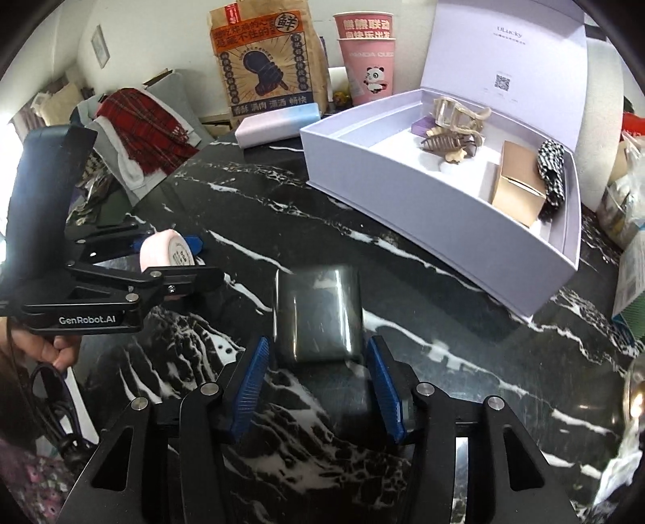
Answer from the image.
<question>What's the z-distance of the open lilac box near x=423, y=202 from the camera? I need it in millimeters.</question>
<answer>140 millimeters</answer>
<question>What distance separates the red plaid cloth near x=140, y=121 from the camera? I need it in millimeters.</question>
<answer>576 millimeters</answer>
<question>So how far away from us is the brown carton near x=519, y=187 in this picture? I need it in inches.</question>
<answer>5.5 inches</answer>
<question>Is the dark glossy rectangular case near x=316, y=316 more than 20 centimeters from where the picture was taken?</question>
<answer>no</answer>
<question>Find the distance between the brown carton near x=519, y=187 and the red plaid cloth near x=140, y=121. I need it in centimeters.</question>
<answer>100.7 centimeters</answer>
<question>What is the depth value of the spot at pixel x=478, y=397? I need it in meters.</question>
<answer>0.104 meters</answer>
